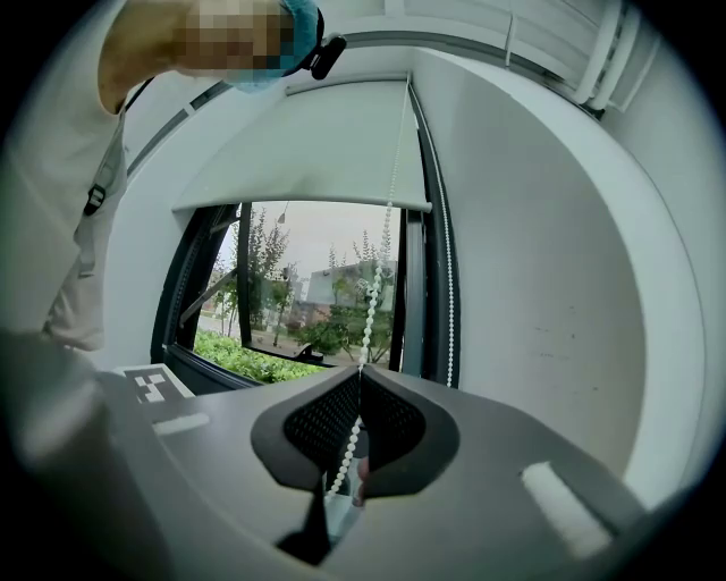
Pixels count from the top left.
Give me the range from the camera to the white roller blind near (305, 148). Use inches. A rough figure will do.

15in

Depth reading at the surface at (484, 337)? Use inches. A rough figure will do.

6in

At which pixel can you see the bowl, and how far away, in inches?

This photo doesn't show any bowl.

